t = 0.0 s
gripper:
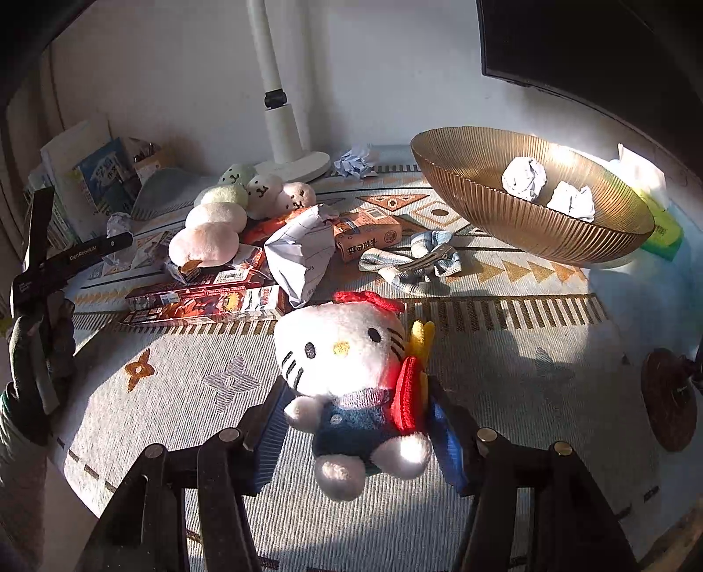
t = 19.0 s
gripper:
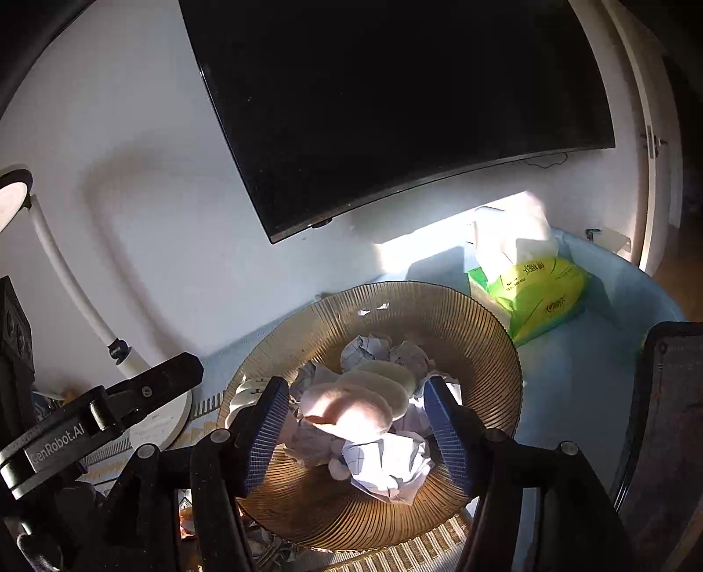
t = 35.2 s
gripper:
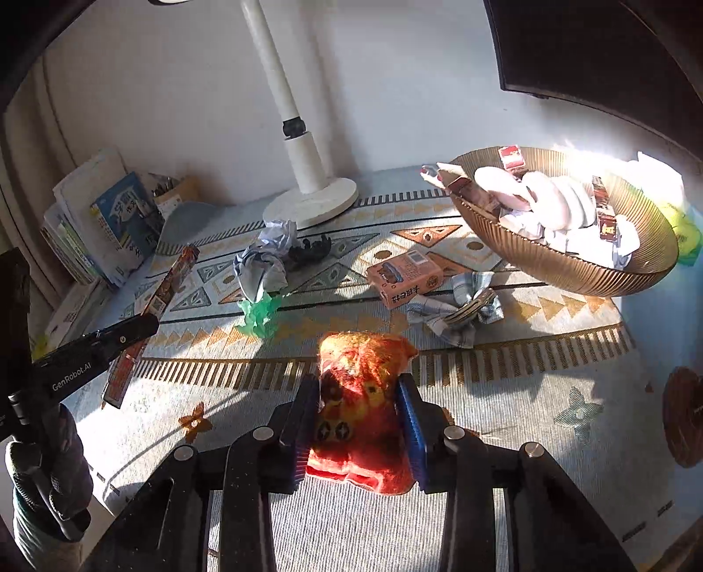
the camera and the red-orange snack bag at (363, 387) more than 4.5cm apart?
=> yes
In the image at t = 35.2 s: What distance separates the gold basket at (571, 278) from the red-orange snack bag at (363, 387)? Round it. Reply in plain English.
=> A string stretched from the gold basket at (571, 278) to the red-orange snack bag at (363, 387) would measure 16cm.
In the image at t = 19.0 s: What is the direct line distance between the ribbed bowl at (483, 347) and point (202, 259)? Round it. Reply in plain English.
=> As the crow flies, the ribbed bowl at (483, 347) to point (202, 259) is 39cm.
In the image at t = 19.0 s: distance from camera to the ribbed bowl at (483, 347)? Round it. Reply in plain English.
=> The ribbed bowl at (483, 347) sits 21cm from the camera.
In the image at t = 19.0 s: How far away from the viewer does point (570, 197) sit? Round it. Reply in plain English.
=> The z-distance from the camera to point (570, 197) is 55cm.
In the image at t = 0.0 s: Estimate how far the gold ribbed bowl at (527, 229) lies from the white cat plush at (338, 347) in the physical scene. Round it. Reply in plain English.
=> A straight line from the white cat plush at (338, 347) to the gold ribbed bowl at (527, 229) would be 14cm long.
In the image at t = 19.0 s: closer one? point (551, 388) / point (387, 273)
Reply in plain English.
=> Measured from the camera, the closer of point (551, 388) and point (387, 273) is point (551, 388).
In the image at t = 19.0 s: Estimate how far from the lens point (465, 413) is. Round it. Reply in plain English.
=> Looking through the camera, point (465, 413) is about 9cm away.
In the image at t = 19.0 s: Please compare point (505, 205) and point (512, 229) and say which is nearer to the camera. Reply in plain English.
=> When point (505, 205) and point (512, 229) are compared by distance to the camera, the closer is point (512, 229).
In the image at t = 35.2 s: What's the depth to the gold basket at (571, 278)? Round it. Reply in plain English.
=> Measured from the camera, the gold basket at (571, 278) is 14cm away.
